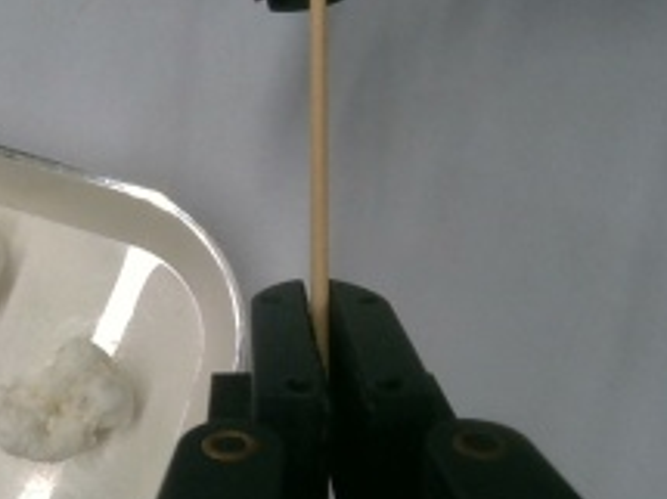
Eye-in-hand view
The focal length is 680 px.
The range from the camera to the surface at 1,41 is 151 mm.
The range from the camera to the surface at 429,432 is 73 mm.
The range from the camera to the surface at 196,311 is 140 mm.
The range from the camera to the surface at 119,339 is 137 mm.
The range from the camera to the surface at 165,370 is 137 mm.
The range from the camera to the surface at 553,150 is 161 mm.
